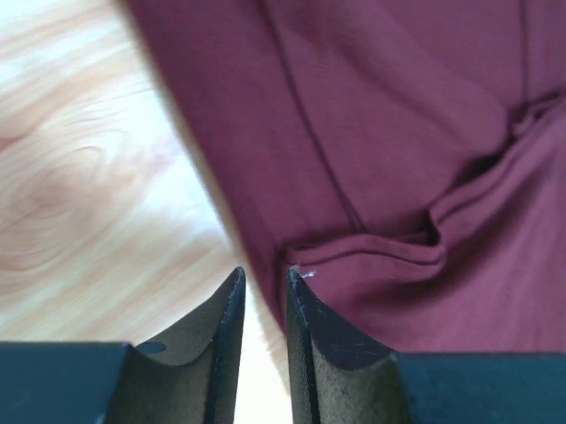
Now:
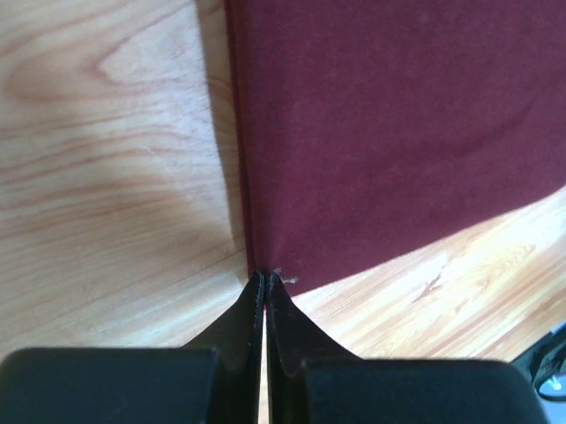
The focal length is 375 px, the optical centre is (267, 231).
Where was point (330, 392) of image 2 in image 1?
on the gripper
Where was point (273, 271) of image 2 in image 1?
on the gripper
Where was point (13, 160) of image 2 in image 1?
out of view
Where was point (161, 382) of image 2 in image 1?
on the gripper
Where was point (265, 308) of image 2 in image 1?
on the gripper
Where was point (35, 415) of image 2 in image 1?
on the gripper
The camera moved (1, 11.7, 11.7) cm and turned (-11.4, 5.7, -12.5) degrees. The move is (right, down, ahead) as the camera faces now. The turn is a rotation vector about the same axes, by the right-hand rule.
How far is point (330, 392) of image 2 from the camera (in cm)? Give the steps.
In image 1: it moves with the camera, so can't triangulate
Depth by eye ≈ 3.1 cm
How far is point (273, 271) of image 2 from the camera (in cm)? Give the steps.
In image 1: it moves with the camera, so can't triangulate
Depth by eye ≈ 14.8 cm
